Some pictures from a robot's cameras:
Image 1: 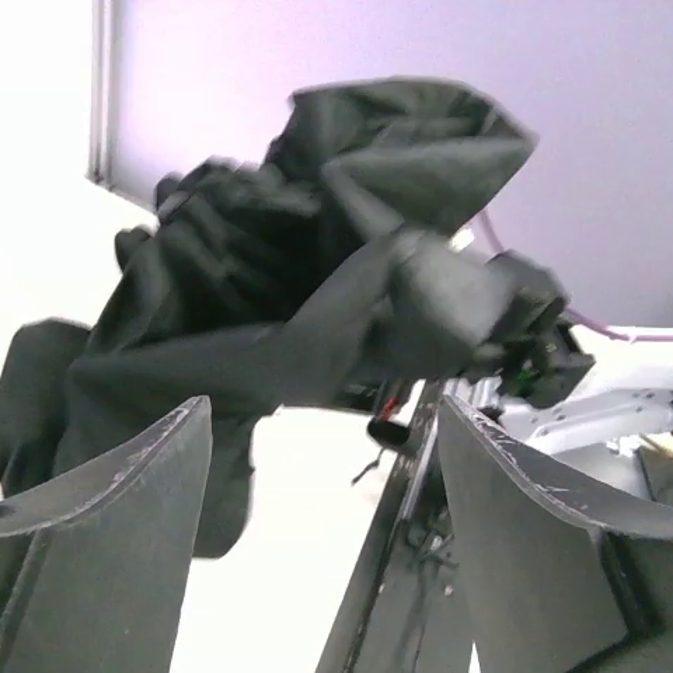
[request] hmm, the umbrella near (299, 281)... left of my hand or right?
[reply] Looks like left.
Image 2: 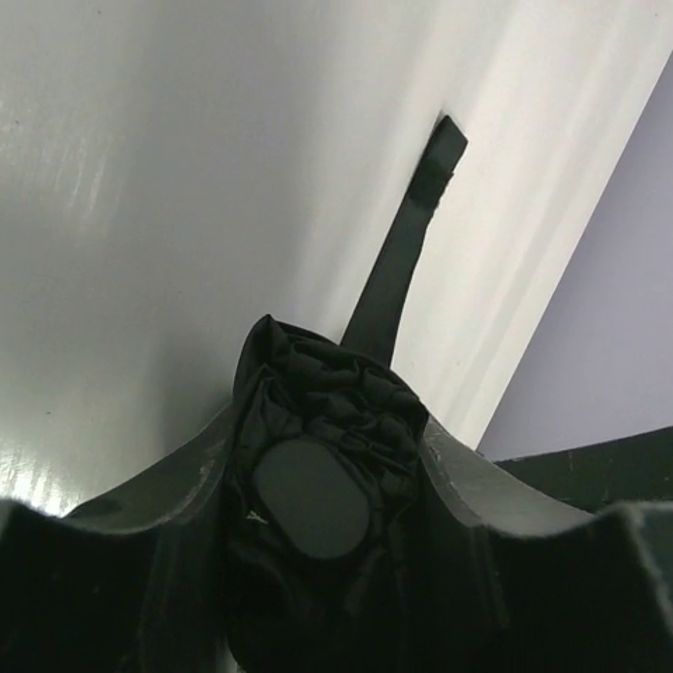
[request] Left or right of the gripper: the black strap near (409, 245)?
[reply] right
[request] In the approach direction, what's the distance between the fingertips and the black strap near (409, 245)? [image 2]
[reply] That'd be 10.6 cm.
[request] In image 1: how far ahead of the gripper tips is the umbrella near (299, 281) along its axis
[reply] 15.6 cm or so.
